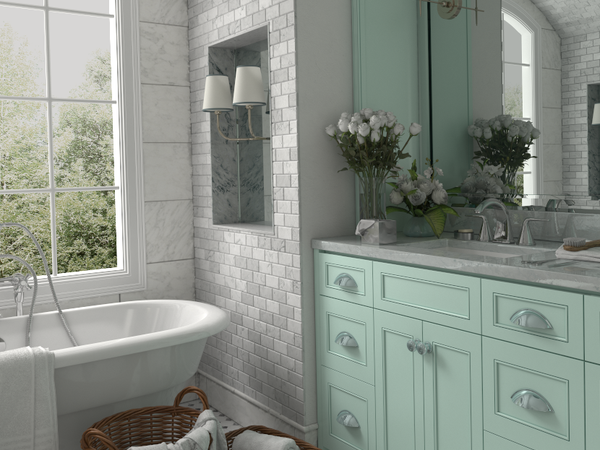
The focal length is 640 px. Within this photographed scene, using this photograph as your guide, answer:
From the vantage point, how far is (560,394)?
2.14 m

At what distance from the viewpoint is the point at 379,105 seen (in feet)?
11.0

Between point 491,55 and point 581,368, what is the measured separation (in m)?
1.66

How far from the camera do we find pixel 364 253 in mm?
2885

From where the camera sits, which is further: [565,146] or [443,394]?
[565,146]

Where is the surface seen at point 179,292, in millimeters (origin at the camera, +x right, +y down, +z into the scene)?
(-772, 434, 4145)

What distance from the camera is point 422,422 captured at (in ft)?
8.77

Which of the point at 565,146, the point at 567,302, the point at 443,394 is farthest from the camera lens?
the point at 565,146

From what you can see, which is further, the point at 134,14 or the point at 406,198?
the point at 134,14

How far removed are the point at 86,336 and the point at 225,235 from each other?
95cm

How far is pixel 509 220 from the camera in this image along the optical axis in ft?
9.42

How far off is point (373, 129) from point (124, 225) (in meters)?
1.75

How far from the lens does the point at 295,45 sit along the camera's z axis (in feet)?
10.2

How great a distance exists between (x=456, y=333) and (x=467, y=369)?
0.14 m

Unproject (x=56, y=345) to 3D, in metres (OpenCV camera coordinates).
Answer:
(-1.28, 0.63, 3.43)

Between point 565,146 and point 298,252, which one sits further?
point 298,252

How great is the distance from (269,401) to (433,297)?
1.35 meters

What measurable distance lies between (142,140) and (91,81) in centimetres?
536

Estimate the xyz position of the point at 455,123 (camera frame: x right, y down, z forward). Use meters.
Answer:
(0.82, -0.53, 3.33)

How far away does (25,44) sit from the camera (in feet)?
27.0

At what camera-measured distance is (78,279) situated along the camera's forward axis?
3.77 m

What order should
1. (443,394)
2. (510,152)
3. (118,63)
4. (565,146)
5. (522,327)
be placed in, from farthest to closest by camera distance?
(118,63), (510,152), (565,146), (443,394), (522,327)

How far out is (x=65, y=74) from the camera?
28.0ft
